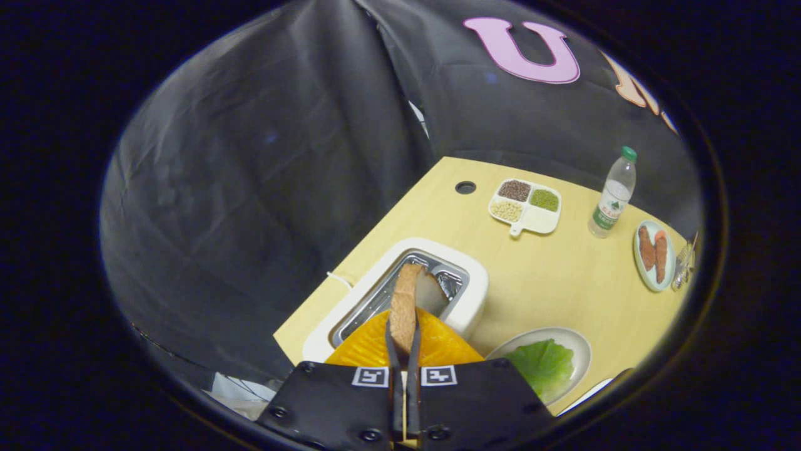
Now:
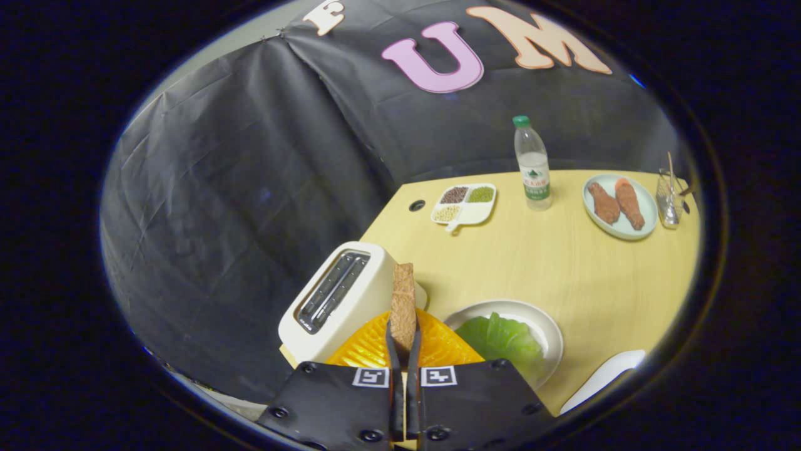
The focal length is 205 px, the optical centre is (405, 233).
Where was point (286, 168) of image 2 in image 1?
[313, 112]
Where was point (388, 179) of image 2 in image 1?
[425, 143]
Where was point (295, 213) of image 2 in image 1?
[310, 167]
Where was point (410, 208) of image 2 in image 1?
[457, 188]
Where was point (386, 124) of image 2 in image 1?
[447, 87]
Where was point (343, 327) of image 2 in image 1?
hidden
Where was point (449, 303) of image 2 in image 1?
[504, 320]
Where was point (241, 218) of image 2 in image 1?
[242, 167]
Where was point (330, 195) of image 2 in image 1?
[358, 152]
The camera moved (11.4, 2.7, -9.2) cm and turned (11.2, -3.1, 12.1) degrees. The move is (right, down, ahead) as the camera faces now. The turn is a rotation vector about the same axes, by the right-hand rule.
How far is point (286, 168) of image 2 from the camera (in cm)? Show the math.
In image 1: (313, 112)
Lens distortion: too large to triangulate
Depth by eye ~ 55.8 cm
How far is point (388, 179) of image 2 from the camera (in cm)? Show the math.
In image 1: (425, 143)
Lens distortion: too large to triangulate
Depth by eye ~ 78.6 cm
